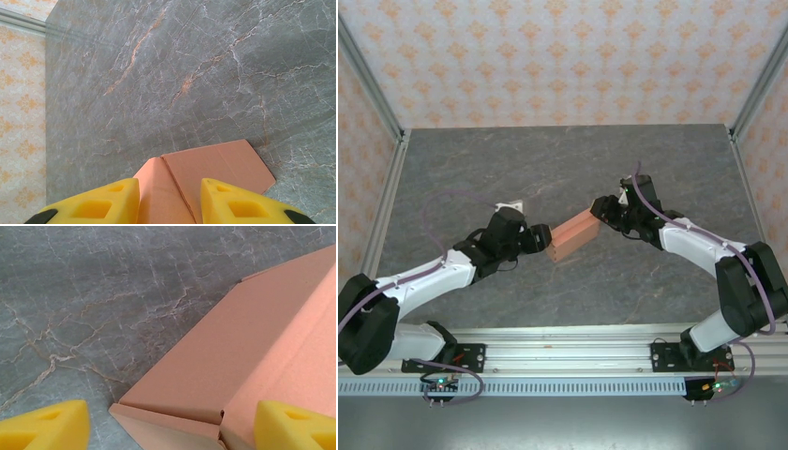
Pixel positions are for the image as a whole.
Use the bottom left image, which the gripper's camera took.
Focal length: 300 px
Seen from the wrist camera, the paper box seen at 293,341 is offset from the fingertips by 49 mm to the right.
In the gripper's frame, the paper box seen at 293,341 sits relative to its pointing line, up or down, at 6 mm up.
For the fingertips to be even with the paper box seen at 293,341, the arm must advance 32 mm.
